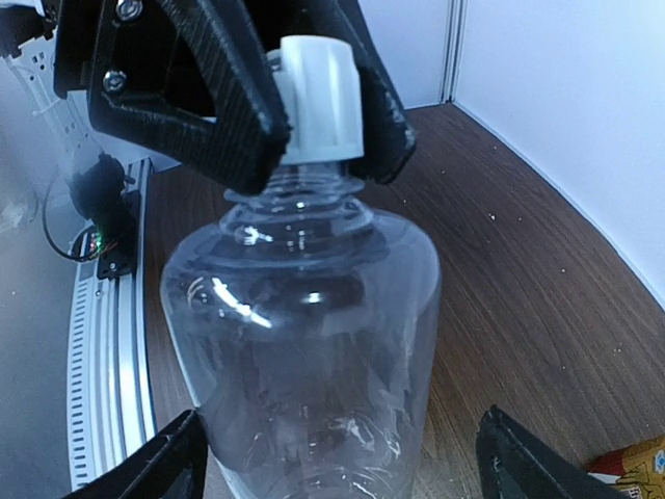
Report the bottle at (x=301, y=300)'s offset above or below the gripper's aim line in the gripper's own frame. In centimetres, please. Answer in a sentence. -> Move 5.2cm up.
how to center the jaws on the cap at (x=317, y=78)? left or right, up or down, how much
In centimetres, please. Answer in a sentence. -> You'd go 0.6cm left and 9.1cm up.
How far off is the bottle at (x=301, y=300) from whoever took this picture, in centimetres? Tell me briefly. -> Roughly 6.4cm.
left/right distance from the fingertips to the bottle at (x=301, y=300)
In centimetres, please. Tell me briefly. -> About 0.8cm left.
